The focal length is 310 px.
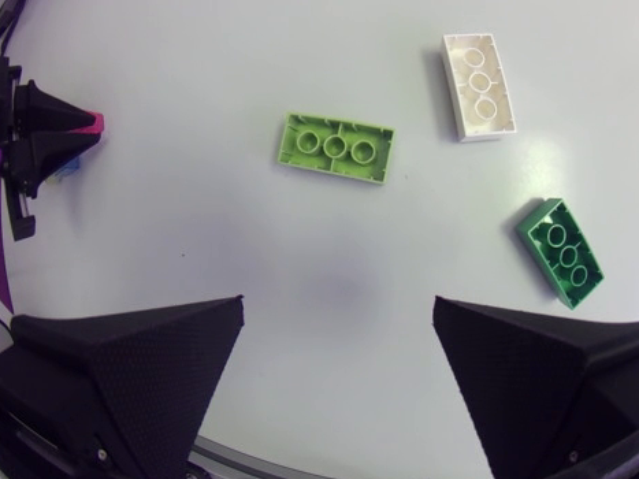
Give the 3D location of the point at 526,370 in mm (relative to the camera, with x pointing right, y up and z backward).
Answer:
(48, -32, -57)

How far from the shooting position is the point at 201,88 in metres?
0.208

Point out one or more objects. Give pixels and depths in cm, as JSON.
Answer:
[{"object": "white brick", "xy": [478, 85], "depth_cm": 14.1}, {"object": "dark green brick", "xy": [560, 252], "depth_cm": 14.0}, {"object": "light green brick", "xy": [338, 145], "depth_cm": 17.3}]

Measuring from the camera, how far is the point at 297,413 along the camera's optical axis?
0.734 ft

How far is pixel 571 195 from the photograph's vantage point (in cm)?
15.1

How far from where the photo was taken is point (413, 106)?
0.562 ft

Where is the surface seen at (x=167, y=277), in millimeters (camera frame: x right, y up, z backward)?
(-127, -32, -238)

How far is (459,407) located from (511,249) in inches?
4.77

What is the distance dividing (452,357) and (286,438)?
7.98 inches

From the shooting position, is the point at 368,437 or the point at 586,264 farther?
the point at 368,437

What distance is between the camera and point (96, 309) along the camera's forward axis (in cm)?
27.9

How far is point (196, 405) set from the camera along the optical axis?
3.20 inches

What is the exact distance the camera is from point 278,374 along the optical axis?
0.728ft

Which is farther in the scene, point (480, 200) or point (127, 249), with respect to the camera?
point (127, 249)

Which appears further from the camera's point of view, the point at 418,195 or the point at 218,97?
the point at 218,97

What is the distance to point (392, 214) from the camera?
0.184 meters

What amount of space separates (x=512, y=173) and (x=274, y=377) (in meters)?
0.221

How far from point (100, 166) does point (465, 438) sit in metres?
0.408
